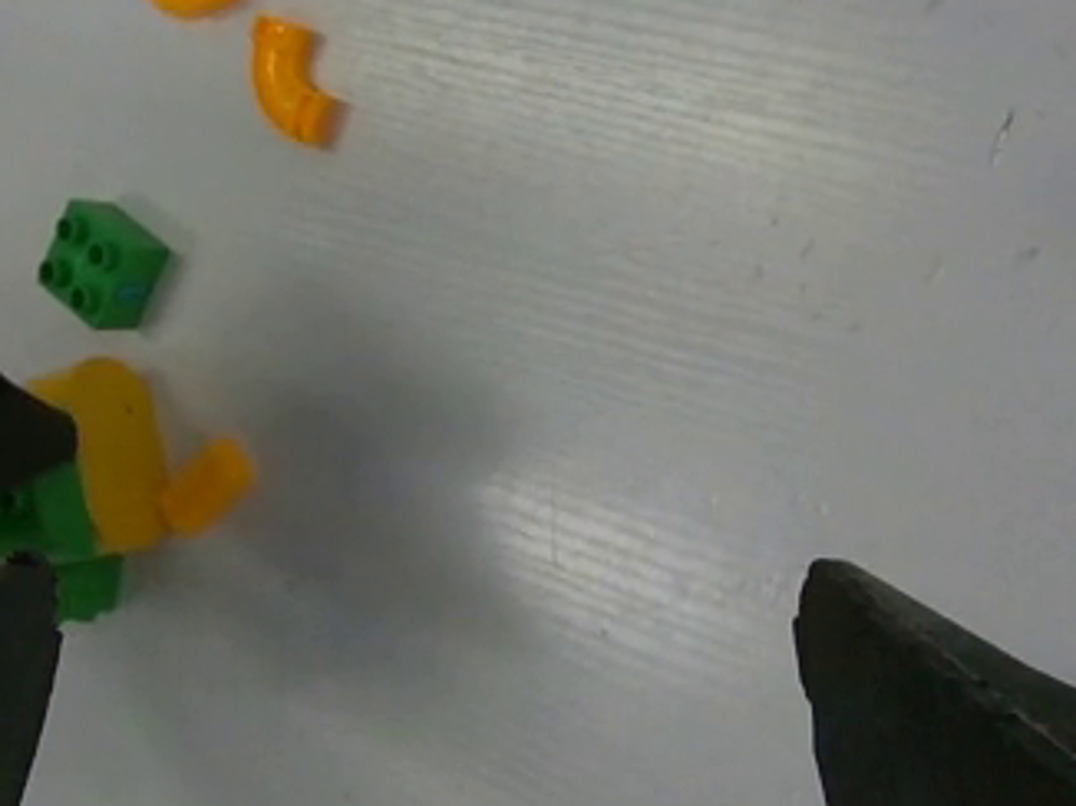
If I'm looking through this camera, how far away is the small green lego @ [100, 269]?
It's roughly 41.1 centimeters from the lens.
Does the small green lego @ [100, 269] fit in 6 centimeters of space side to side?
Yes.
